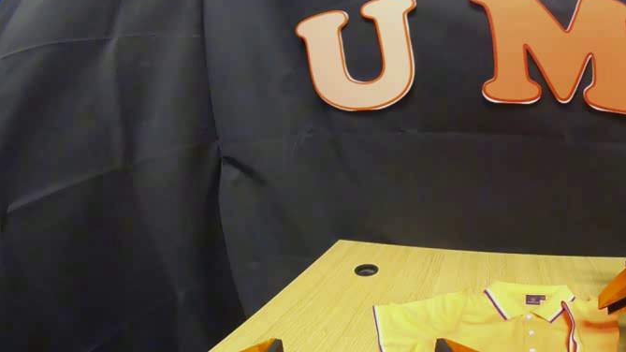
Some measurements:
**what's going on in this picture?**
a yellow polo shirt is on a light wood table in front of a black cloth backdrop with big orange letters, with bits of orange gripper at the edges.

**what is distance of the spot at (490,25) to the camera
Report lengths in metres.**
Estimated at 0.467 metres.

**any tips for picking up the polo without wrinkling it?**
lift it gently by both shoulders

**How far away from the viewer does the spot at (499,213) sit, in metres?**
It's about 0.572 metres away.

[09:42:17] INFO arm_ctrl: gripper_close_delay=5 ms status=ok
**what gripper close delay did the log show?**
the log showed a gripper close delay of 5 ms.

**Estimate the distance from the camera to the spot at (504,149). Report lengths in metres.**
Roughly 0.532 metres from the viewpoint.

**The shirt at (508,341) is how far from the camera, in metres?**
Close to 0.310 metres.

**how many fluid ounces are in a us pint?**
16 fluid ounces

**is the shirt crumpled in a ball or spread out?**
spread out

